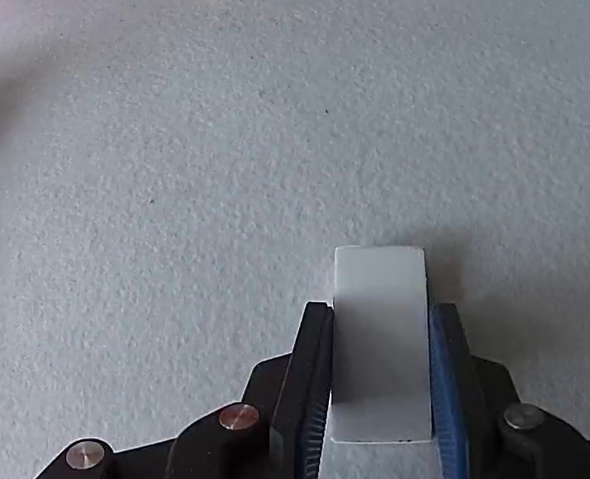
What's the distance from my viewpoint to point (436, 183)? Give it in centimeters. around 14.5 centimetres
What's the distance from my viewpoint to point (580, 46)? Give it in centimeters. around 16.6 centimetres
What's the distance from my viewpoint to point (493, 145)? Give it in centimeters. around 14.9 centimetres
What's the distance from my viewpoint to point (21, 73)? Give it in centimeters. around 19.8 centimetres
